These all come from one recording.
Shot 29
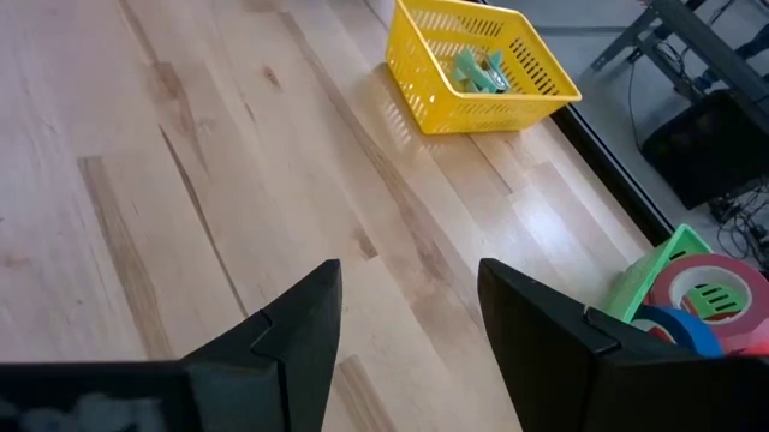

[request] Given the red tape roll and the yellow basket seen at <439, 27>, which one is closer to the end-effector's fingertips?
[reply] red tape roll
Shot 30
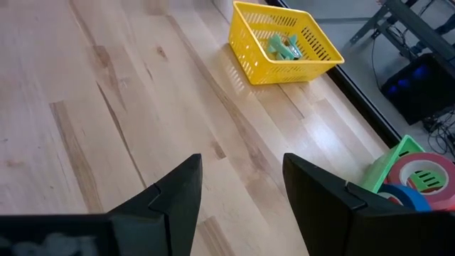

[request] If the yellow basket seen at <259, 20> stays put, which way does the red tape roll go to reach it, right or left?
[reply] left
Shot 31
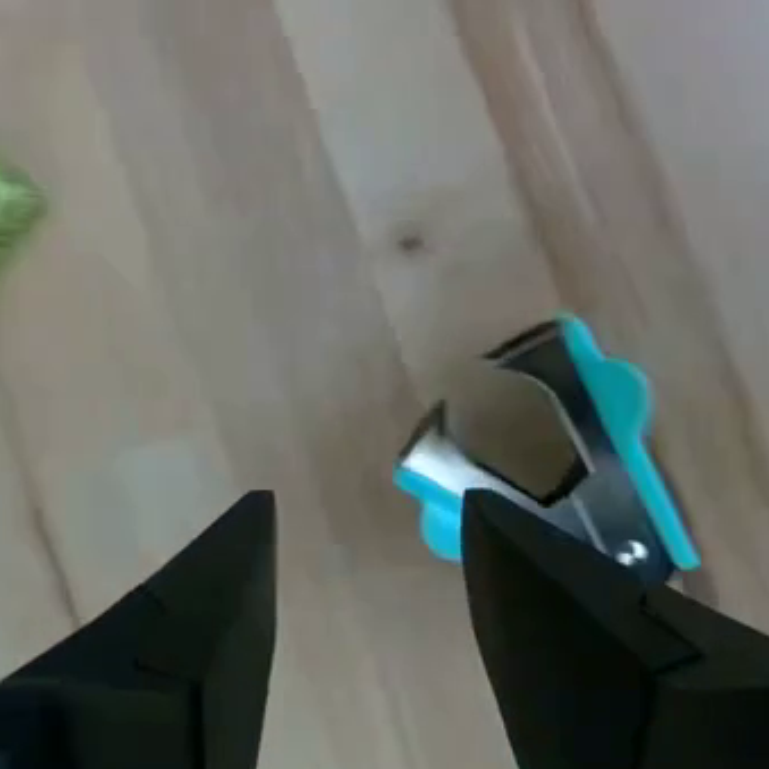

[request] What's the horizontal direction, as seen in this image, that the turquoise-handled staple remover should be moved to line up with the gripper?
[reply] left
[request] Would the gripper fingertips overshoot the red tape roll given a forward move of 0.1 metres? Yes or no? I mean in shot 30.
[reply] No.
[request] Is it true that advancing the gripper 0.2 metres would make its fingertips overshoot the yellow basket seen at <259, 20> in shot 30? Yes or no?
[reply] No.
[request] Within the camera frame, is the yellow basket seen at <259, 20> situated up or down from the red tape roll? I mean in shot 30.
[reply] up
